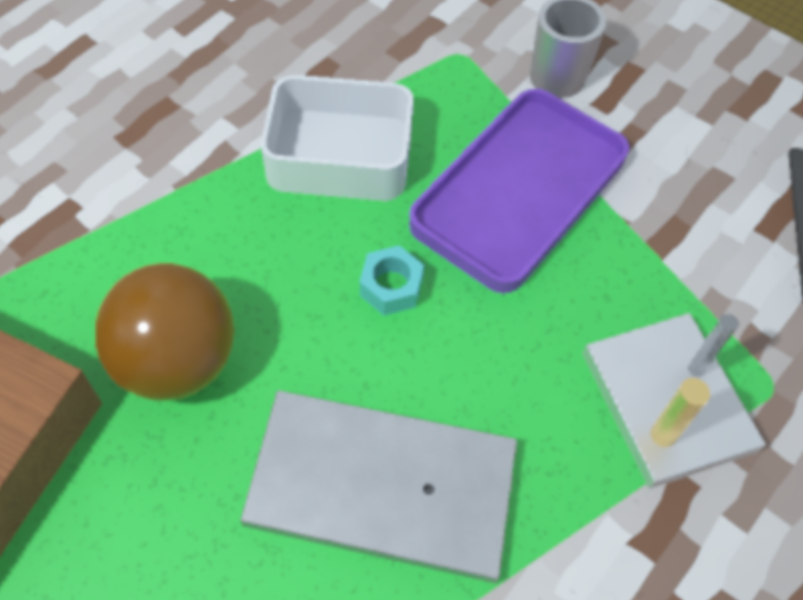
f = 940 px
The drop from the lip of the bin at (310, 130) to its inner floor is 2.4cm.
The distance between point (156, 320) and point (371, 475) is 10.5cm.
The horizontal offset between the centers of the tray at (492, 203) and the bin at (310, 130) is 9.1cm.
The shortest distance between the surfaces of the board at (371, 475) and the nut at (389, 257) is 4.8cm.
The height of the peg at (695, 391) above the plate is 4.5cm.
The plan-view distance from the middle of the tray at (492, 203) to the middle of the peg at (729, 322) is 11.7cm.
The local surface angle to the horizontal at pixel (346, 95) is 90 degrees.
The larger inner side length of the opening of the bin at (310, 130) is 6.5cm.
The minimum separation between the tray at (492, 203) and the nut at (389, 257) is 1.5cm.
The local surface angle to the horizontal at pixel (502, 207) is 0 degrees.
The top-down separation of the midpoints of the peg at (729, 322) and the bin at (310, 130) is 19.5cm.
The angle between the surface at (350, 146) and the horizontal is 0 degrees.
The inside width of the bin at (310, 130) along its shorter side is 4.8cm.
